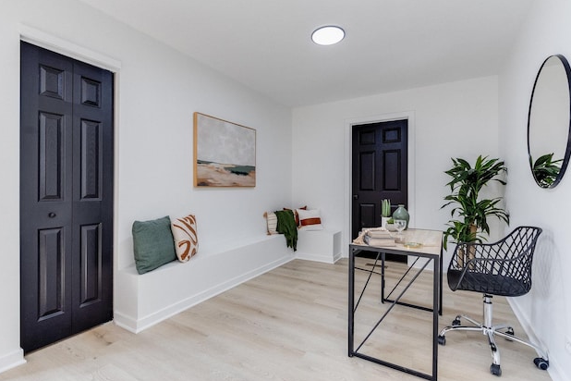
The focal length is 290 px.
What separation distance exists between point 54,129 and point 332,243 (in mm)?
3426

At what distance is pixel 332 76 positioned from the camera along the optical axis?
354 centimetres

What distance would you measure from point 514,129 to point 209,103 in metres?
3.13

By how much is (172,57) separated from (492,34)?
9.85 ft

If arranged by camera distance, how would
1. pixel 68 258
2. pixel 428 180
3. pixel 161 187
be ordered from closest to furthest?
pixel 68 258, pixel 161 187, pixel 428 180

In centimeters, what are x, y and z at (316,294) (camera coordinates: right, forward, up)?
(32, 298, -108)

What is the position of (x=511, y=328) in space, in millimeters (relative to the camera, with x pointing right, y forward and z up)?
(1653, 2111, -1011)

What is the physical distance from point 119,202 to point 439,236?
260 centimetres

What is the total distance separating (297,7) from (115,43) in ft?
4.97

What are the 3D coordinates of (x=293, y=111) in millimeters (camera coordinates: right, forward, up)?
(135, 4956, 1363)

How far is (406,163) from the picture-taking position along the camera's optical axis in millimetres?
4114

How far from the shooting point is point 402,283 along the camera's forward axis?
10.9ft

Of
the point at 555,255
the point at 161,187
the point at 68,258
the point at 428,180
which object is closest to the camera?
the point at 555,255

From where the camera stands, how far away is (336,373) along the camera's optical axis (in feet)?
5.66

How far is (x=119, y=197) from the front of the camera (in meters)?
2.37

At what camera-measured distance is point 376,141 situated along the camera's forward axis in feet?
14.3

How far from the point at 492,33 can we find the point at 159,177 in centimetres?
330

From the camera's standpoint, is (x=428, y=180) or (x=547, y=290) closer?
(x=547, y=290)

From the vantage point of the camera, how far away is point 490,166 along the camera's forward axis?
3117 millimetres

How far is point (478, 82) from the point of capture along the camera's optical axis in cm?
360

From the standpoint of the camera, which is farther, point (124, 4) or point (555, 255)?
point (124, 4)

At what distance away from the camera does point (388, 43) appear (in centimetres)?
275
